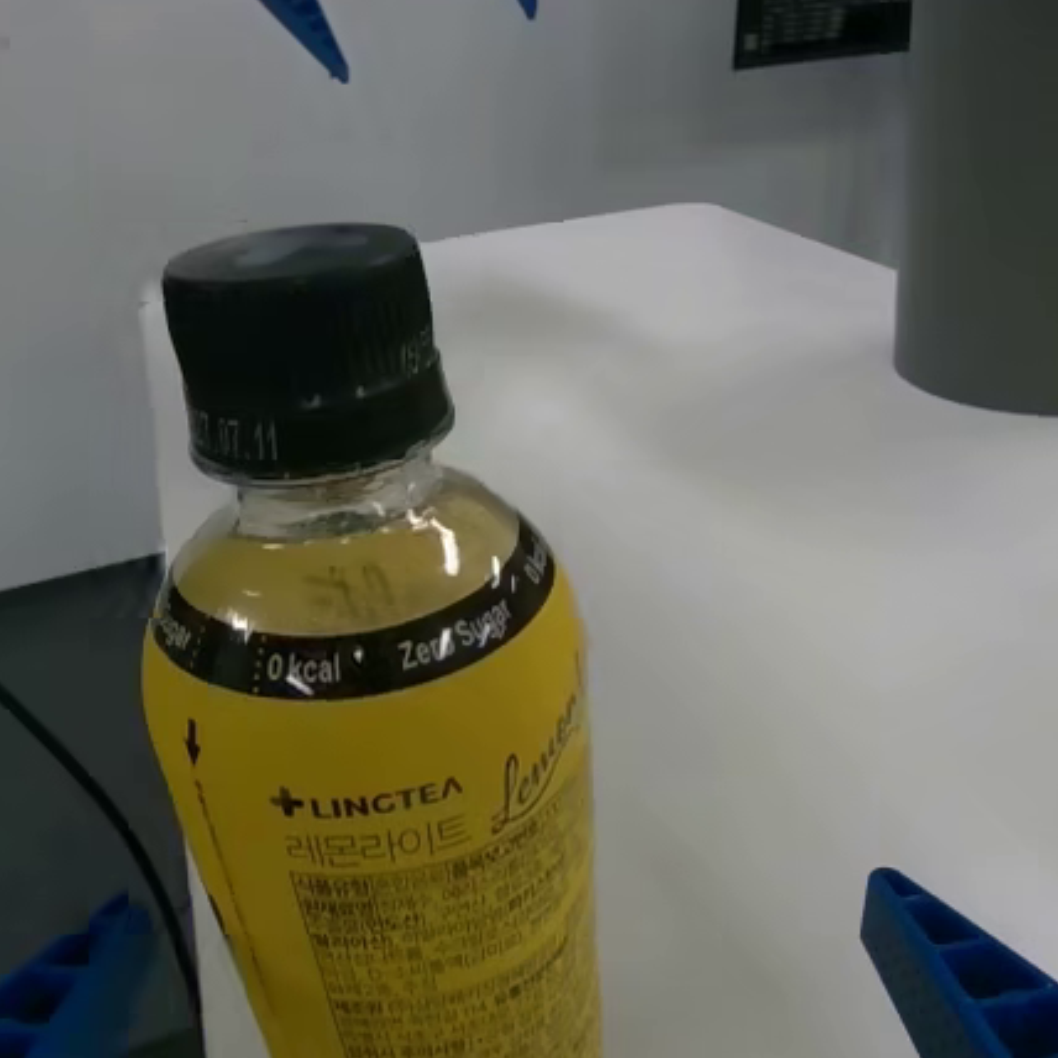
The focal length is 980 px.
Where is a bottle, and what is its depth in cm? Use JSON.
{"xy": [369, 713], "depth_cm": 11.2}
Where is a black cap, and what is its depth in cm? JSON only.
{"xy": [337, 347], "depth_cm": 10.2}
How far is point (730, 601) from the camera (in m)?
0.41
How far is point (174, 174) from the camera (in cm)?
159.9
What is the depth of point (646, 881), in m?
0.29
